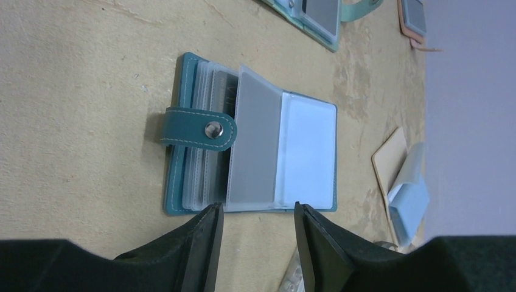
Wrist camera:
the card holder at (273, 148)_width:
0.097 m
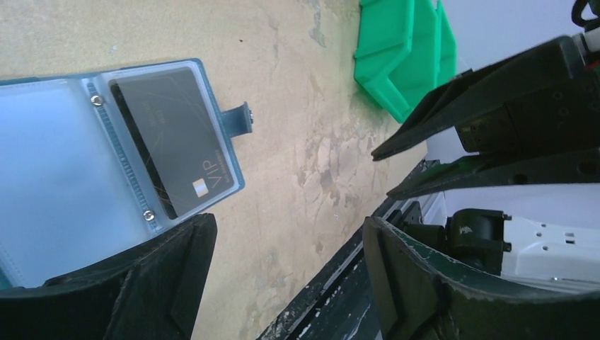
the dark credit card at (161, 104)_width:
0.051 m
